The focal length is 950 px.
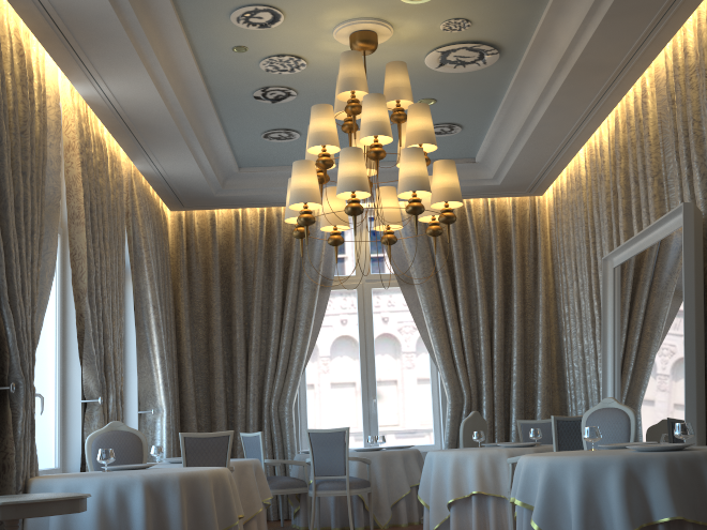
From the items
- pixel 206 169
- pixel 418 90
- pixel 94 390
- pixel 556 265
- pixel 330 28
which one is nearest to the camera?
pixel 330 28

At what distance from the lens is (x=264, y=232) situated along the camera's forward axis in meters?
12.6

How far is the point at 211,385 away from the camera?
39.8ft

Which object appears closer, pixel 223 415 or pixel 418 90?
pixel 418 90

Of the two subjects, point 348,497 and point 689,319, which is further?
point 348,497

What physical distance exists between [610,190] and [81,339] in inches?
219

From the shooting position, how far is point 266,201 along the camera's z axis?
12327 mm

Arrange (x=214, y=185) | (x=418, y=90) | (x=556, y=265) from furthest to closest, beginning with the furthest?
(x=556, y=265)
(x=214, y=185)
(x=418, y=90)

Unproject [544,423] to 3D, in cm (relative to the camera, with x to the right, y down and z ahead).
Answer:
(220, 182, 1087)

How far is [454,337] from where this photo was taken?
12.2 meters

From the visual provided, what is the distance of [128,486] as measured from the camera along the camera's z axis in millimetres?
6074

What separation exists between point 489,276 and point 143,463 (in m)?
6.17

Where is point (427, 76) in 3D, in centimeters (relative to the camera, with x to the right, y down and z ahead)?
(70, -177, 897)

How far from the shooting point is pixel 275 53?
827 cm

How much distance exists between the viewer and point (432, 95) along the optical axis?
374 inches

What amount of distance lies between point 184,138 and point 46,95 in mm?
1941

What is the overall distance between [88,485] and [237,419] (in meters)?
6.03

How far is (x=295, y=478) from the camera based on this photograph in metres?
10.7

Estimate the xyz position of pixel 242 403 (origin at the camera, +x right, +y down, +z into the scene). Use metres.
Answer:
(-1.42, 1.77, 12.09)

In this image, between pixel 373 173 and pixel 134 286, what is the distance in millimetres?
3750

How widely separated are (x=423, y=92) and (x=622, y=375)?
10.9ft

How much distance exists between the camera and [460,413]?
12.1 metres

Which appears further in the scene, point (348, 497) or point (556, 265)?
point (556, 265)
